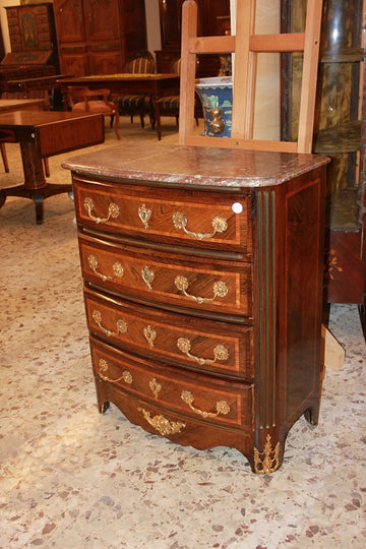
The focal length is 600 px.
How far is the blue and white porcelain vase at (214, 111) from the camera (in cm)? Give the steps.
Endpoints: (214, 76), (214, 136)
Actual size ≈ 25.6 cm
Apparent size = 136 − 76 = 60 px
Distance from the camera = focal length × actual size ÷ apparent size = 600 × 25.6 ÷ 60 = 256.0 cm
